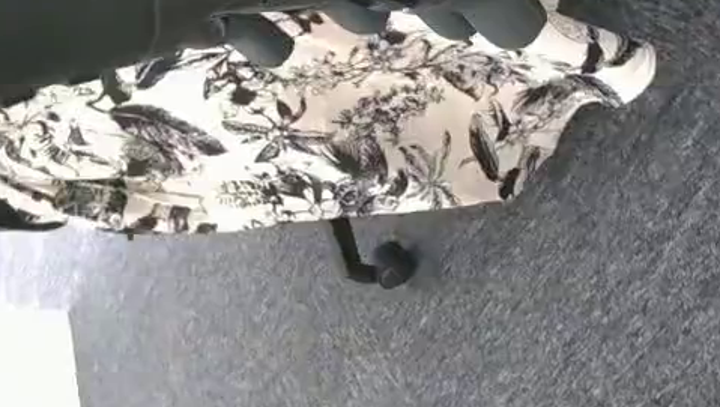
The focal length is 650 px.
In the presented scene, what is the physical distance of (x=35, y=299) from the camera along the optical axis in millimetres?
1595

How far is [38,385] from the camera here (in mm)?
1443

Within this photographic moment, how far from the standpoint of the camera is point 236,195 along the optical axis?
44.3 centimetres

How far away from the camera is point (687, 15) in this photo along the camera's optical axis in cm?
42.6

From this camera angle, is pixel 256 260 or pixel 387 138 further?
pixel 256 260

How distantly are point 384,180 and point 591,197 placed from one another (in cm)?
15.9

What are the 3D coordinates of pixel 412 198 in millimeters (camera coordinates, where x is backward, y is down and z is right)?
(-450, -3, 37)

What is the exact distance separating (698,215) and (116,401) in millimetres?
1232

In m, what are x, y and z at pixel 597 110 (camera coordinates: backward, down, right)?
(-0.472, -0.068, 0.175)

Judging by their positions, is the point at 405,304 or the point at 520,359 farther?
the point at 405,304

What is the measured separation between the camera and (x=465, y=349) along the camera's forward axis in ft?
1.825

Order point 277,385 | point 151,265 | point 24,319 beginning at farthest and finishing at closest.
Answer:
point 24,319 > point 151,265 > point 277,385

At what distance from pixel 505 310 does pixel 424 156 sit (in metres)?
0.168

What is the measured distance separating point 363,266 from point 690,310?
0.312 m

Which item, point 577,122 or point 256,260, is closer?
point 577,122

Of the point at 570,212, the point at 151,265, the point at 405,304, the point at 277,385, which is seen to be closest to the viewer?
the point at 570,212

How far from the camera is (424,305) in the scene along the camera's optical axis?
23.83 inches

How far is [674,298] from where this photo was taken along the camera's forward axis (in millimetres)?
414

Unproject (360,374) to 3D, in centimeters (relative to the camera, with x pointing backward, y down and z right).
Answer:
(-67.2, 18.1, 0.0)

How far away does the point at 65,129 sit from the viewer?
1.259 feet

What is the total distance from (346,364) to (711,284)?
1.313ft

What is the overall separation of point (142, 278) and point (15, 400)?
0.479 meters

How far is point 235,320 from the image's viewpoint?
92.4 cm
